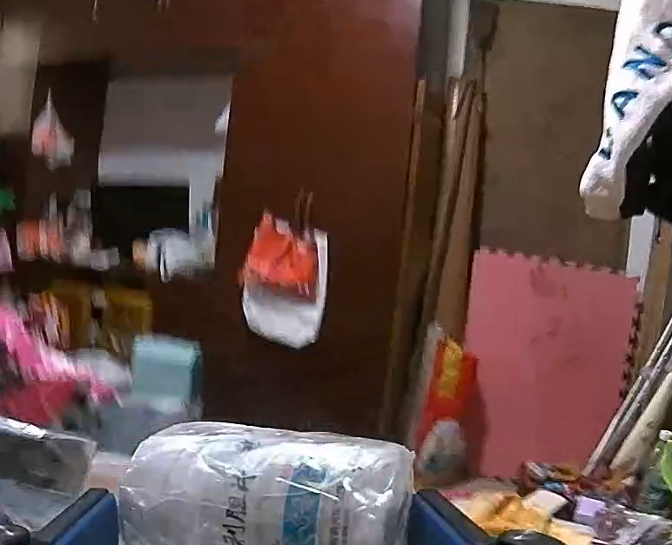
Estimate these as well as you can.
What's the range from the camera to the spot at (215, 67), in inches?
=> 113.5 inches
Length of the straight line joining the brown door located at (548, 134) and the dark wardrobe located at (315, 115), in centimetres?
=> 101.8 centimetres
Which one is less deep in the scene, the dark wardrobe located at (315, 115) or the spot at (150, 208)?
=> the dark wardrobe located at (315, 115)
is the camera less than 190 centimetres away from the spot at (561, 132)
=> nope
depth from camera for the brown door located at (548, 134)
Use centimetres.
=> 269.0 centimetres
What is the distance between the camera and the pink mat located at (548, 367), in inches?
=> 102.5 inches
